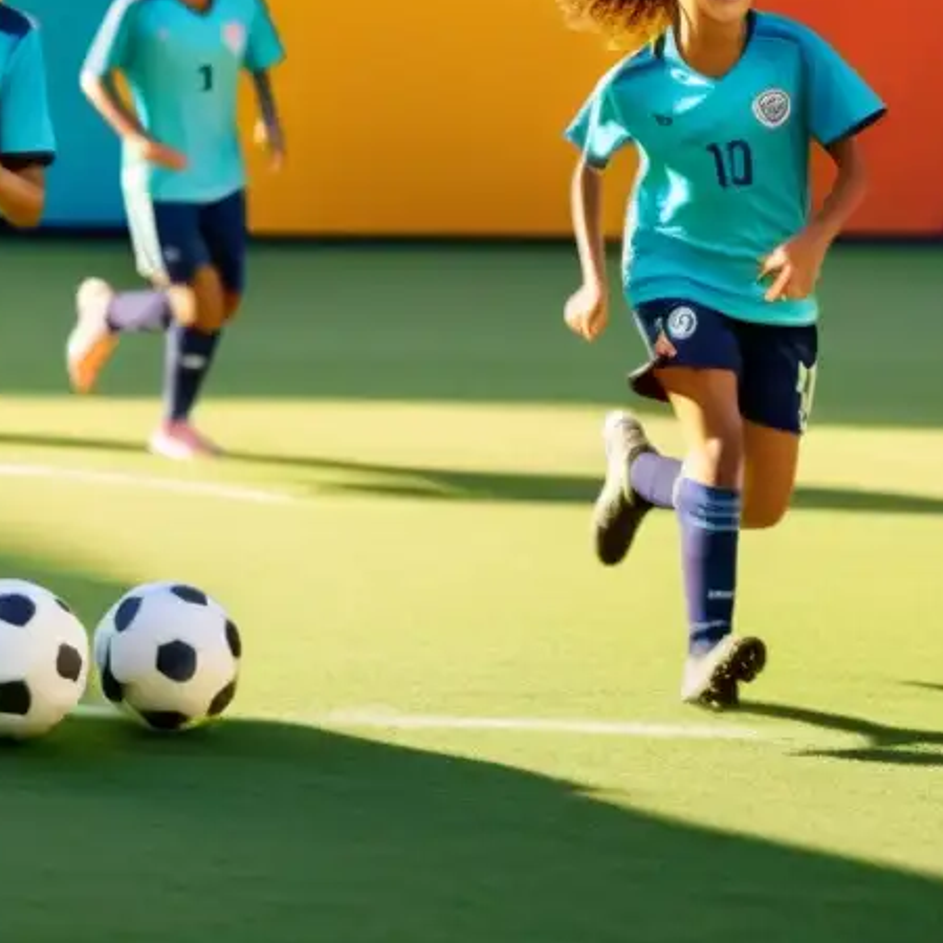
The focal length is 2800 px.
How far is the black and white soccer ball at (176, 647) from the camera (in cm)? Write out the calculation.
Edges: (165, 581), (165, 731)
True size ≈ 29.0 cm
Apparent size = 731 − 581 = 150 px
Depth = focal length × true size ÷ apparent size = 2800 × 29.0 ÷ 150 = 541.3 cm
